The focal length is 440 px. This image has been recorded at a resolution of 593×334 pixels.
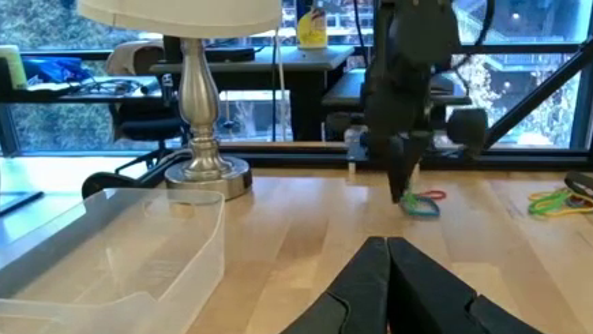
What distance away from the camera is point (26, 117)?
3542mm

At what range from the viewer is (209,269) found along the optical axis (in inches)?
16.38

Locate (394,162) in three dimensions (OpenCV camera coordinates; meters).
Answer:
(0.116, -0.005, 0.513)

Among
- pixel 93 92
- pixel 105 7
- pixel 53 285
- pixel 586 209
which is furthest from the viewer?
pixel 93 92

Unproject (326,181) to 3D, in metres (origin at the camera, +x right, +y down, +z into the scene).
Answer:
(0.049, 0.024, 0.706)

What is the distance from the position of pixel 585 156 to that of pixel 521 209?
0.244m

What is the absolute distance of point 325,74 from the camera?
113.3 cm

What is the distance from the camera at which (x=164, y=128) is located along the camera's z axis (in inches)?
98.25

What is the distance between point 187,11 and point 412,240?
0.363 metres

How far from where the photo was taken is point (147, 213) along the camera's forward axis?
2.014ft

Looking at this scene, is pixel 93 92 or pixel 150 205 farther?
pixel 93 92

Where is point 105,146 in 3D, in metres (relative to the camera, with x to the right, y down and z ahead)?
(-1.463, -0.153, 3.551)

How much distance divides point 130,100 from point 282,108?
54.05 inches

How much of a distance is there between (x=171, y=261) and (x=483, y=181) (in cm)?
47.4

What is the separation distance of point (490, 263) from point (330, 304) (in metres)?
0.430

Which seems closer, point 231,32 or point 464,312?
point 464,312

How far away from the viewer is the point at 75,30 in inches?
125.27

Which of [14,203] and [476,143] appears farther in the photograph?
[14,203]

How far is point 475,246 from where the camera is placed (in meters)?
0.480

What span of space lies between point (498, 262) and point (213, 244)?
0.960 ft

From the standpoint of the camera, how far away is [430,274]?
0.264 feet

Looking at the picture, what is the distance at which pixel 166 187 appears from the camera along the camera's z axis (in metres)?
0.697

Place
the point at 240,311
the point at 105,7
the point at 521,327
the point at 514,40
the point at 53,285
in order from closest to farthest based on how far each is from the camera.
1. the point at 521,327
2. the point at 240,311
3. the point at 53,285
4. the point at 105,7
5. the point at 514,40
